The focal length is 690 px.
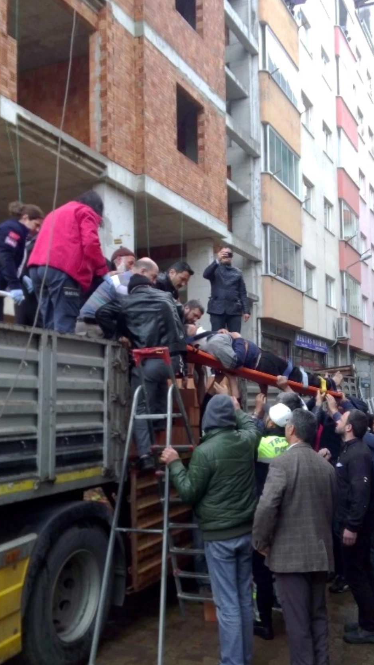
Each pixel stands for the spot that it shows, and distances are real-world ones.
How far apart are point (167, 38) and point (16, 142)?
4.94 metres

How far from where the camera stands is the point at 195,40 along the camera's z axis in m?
14.7

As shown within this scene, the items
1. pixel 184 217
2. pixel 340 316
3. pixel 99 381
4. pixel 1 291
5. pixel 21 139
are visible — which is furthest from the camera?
pixel 340 316

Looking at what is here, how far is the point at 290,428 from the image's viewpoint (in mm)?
4732

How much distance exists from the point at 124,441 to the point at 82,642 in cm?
141

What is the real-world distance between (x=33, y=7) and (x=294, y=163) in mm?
13139

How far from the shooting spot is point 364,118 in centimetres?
3506

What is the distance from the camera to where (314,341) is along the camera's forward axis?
24.5 meters

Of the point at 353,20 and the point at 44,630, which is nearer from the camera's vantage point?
the point at 44,630

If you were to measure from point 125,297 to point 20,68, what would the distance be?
31.9 ft

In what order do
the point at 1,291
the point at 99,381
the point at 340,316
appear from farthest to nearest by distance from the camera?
1. the point at 340,316
2. the point at 1,291
3. the point at 99,381

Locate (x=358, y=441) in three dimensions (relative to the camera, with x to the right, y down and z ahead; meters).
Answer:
(1.43, 0.91, 5.66)

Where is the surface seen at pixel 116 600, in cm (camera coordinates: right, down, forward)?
(-51, 193, 491)

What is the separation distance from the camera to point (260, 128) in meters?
20.3

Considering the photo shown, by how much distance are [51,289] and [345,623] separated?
370 centimetres

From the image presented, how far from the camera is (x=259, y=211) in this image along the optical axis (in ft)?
65.3

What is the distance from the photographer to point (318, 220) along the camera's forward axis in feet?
84.1

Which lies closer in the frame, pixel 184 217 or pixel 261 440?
pixel 261 440

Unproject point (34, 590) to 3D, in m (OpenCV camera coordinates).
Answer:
(-0.91, 1.54, 4.08)

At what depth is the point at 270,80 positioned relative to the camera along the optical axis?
2077 cm

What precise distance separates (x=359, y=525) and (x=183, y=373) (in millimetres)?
1932

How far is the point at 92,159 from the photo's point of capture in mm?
11251

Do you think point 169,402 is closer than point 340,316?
Yes
